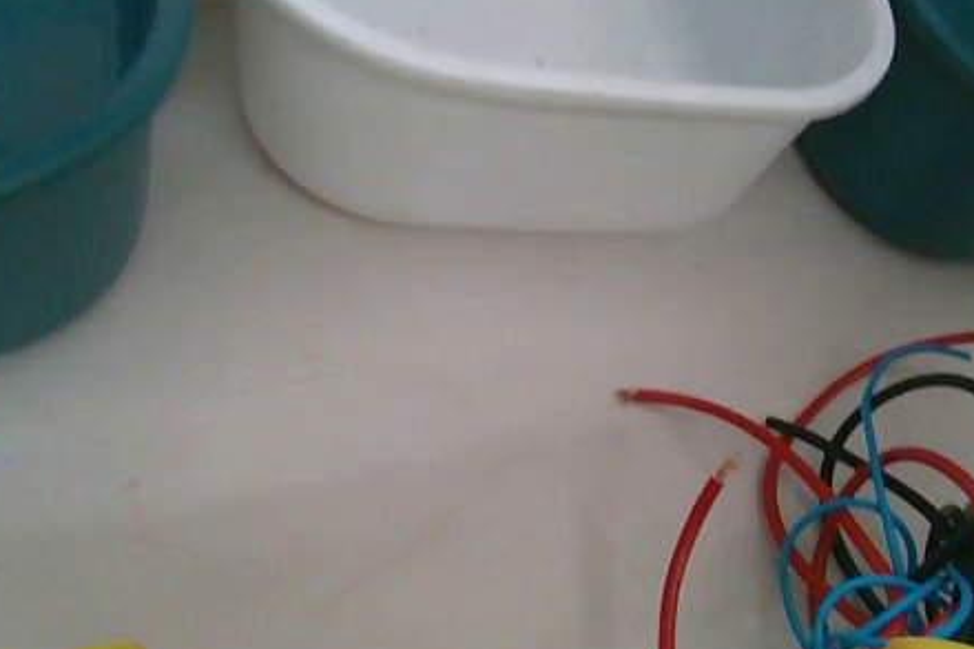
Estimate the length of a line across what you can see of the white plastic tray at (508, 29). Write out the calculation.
Physical size ~ 15.1 cm
Edges: (240, 31), (893, 31)
Size in pixels = 893 - 240 = 653 px
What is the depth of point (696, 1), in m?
0.280
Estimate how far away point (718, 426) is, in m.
0.216
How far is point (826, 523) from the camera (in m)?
0.203
